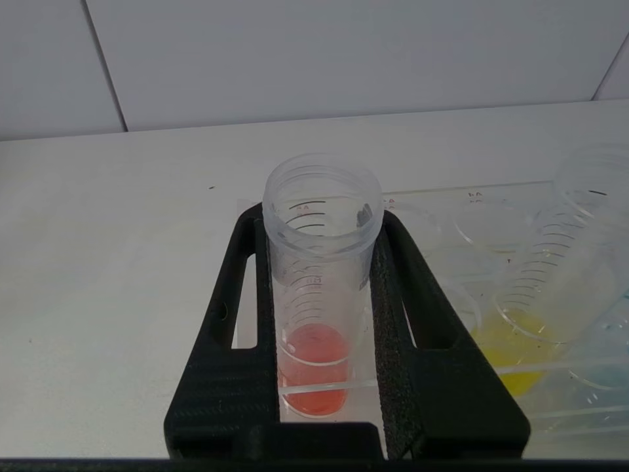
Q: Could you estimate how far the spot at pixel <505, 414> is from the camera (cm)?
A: About 6.8 cm.
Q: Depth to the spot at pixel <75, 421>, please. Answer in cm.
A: About 18.5 cm.
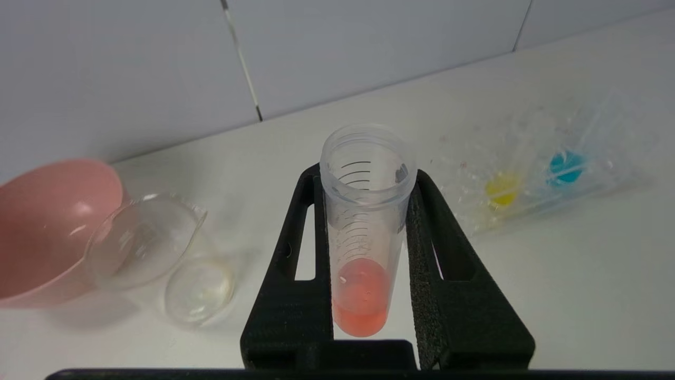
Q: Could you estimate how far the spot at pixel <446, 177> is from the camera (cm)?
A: About 39.8 cm.
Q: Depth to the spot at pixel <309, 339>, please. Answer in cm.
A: About 6.8 cm.
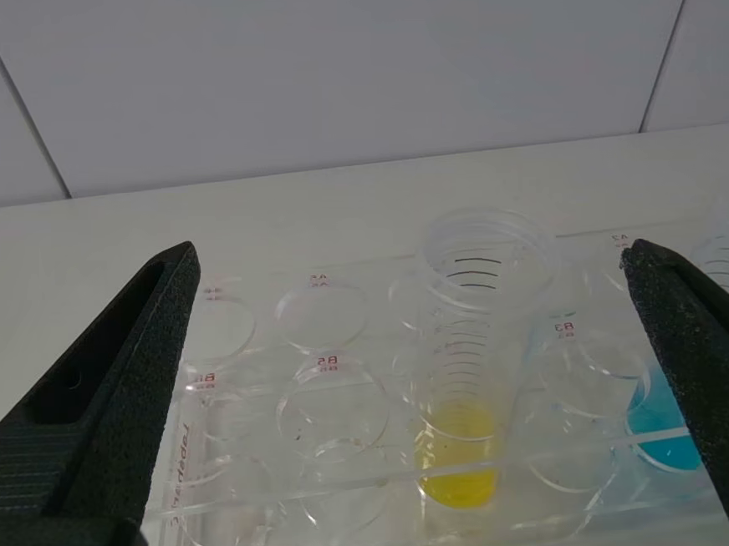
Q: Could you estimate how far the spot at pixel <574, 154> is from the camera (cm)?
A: About 38.0 cm.
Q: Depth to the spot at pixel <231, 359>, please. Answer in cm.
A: About 25.8 cm.
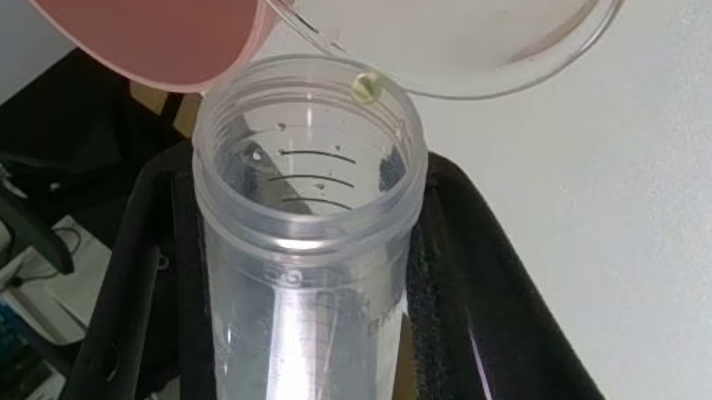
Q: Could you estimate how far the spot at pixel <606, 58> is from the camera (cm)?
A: About 26.0 cm.
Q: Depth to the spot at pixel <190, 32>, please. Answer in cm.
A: About 27.1 cm.
